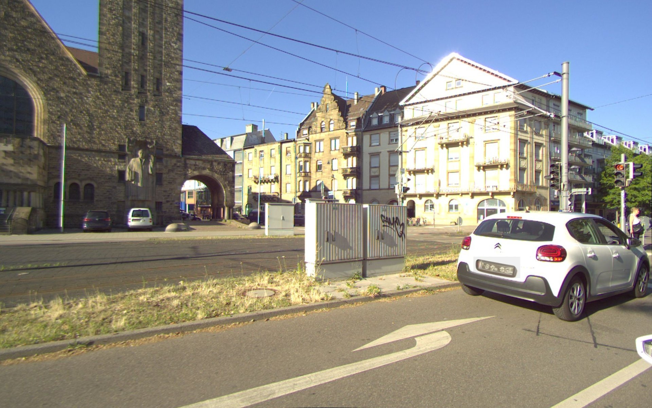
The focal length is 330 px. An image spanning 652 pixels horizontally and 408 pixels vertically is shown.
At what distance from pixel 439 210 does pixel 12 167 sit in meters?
47.3

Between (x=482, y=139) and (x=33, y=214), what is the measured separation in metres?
49.7

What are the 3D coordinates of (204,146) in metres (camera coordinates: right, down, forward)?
(-13.26, -6.12, 35.68)

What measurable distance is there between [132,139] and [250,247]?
25250 millimetres

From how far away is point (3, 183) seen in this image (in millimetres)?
24074

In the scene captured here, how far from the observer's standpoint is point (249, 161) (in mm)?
73363

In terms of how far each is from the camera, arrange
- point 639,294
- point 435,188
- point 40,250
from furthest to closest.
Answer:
point 435,188, point 40,250, point 639,294

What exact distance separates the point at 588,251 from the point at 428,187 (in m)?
47.6

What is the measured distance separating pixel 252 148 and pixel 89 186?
44568 millimetres

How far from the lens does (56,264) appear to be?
798 cm

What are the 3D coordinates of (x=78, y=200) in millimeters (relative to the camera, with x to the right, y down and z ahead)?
(-21844, -468, 29254)

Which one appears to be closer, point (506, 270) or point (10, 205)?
point (506, 270)

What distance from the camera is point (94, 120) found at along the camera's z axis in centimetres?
2987

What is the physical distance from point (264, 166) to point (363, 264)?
215 feet

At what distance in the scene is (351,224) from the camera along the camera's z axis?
660 centimetres

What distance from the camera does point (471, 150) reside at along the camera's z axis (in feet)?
156

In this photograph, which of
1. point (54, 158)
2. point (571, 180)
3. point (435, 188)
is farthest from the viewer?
point (571, 180)

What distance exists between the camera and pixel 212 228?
29162 mm

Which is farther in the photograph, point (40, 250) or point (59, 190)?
point (59, 190)

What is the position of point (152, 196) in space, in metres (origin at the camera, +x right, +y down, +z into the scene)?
(-16.95, -0.97, 32.17)

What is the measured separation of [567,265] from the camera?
14.8 feet

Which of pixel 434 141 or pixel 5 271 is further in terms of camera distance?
pixel 434 141

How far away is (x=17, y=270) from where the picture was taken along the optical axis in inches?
280
